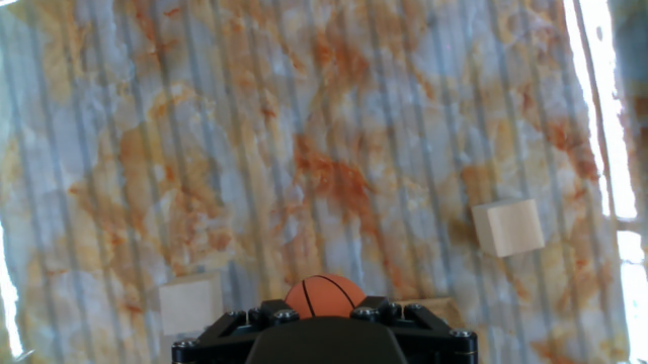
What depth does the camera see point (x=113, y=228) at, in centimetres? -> 60.5 cm
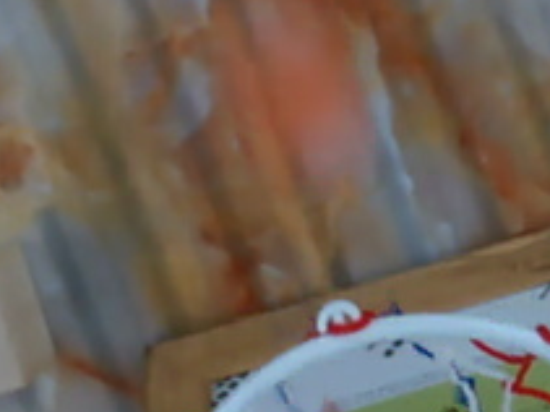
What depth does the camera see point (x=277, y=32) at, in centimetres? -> 57.0 cm
